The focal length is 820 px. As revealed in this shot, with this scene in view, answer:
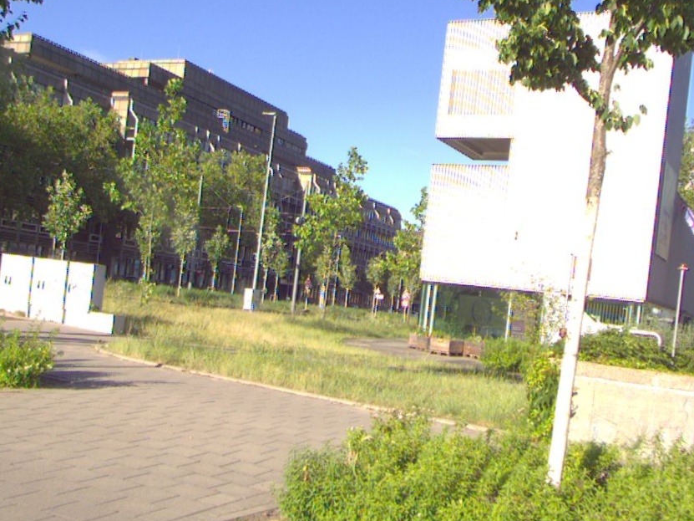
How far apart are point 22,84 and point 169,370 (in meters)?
4.19

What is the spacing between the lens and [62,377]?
9737mm

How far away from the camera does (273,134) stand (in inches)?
1424

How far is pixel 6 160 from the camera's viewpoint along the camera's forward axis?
73.0m

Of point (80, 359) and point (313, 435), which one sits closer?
point (313, 435)

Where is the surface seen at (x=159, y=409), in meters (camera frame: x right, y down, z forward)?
(-1.88, 1.45, 8.19)

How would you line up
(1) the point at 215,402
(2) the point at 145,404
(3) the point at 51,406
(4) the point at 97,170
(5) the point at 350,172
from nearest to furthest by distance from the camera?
(3) the point at 51,406 < (2) the point at 145,404 < (1) the point at 215,402 < (5) the point at 350,172 < (4) the point at 97,170

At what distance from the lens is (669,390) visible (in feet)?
27.7

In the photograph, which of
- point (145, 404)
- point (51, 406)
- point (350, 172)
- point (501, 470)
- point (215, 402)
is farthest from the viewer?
point (350, 172)

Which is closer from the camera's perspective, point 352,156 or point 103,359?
point 103,359

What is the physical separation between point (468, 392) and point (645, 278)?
20.7 meters

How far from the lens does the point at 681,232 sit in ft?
123

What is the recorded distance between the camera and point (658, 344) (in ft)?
43.5

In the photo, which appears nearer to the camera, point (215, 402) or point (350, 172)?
point (215, 402)

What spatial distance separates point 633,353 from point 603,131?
19.1ft

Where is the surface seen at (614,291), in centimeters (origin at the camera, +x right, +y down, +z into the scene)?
(1037, 119, 3199)

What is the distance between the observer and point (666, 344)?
14758 millimetres

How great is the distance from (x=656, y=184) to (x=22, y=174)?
2113 inches

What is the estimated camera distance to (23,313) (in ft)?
64.9

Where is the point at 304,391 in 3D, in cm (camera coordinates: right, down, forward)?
(-56, 167, 1074)

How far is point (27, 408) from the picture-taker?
756cm

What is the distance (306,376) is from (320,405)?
110cm

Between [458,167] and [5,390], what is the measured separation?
29.0 m
